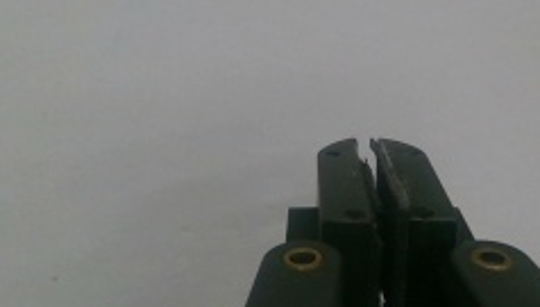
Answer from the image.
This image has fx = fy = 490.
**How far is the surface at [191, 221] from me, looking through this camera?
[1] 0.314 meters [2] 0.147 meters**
2

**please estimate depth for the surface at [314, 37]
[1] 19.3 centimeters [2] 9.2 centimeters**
1

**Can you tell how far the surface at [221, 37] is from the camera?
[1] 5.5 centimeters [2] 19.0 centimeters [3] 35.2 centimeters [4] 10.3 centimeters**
2

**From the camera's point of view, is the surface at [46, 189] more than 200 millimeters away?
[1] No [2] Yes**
1

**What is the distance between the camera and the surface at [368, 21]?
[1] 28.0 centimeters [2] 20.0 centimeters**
2

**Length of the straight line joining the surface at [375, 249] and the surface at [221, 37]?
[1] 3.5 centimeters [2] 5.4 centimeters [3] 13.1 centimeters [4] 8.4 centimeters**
3

